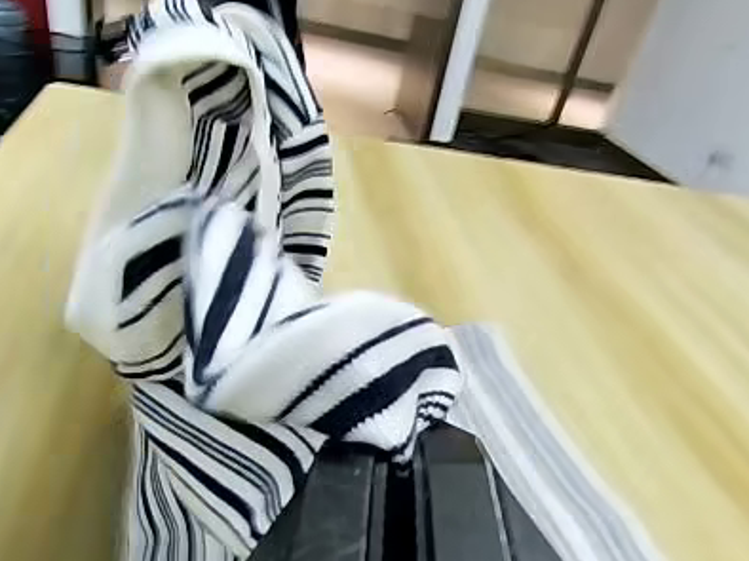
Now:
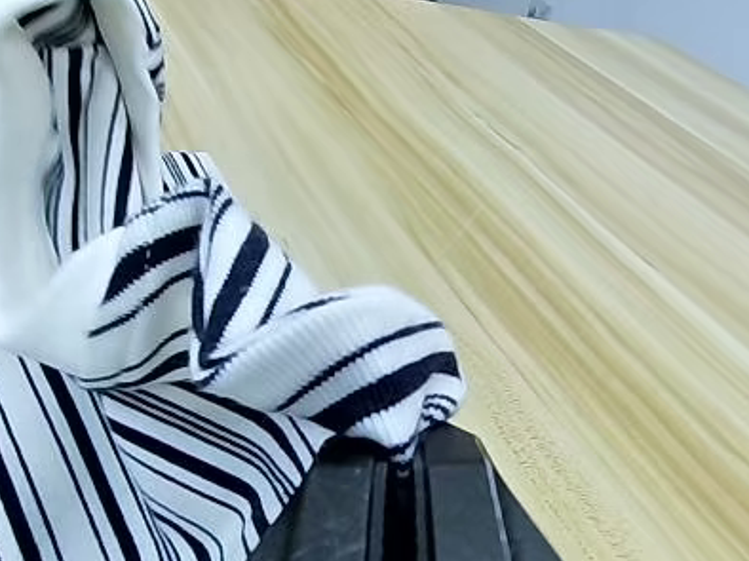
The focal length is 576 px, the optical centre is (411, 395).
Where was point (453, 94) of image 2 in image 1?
[661, 270]
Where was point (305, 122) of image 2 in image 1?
[550, 294]
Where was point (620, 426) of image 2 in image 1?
out of view
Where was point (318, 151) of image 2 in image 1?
[562, 318]
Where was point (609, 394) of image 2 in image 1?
out of view
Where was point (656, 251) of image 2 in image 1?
out of view
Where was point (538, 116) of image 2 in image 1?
[736, 293]
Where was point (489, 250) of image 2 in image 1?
[697, 412]
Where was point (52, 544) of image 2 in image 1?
out of view
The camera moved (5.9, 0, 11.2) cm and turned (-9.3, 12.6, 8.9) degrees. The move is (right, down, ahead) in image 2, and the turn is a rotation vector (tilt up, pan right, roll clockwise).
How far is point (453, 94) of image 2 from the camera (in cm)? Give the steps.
Match in image 1: (661, 270)
Lens distortion: small
With the camera's turn undone = (661, 270) rotated by (9.3, -12.6, -8.9) degrees = (502, 151)
Parallax in y = 151 - 94 = 57 px
Pixels from centre = 151 - 395 = -244 px
Depth = (focal length × move down - pixels from centre × move ahead) / parallax = (576 × 0 - (-244) × 11.2) / 57 = (0 - (-2732.8)) / 57 = 2732.8 / 57 = 47.9 cm
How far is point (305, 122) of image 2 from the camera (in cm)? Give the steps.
Match in image 1: (550, 294)
Lens distortion: small
With the camera's turn undone = (550, 294) rotated by (9.3, -12.6, -8.9) degrees = (399, 187)
Parallax in x = 399 - 305 = 94 px
Pixels from centre = 399 - 411 = -12 px
Depth = (focal length × move right - pixels from centre × move ahead) / parallax = (576 × 5.9 - (-12) × 11.2) / 94 = (3398.4 - (-134.4)) / 94 = 3532.8 / 94 = 37.6 cm
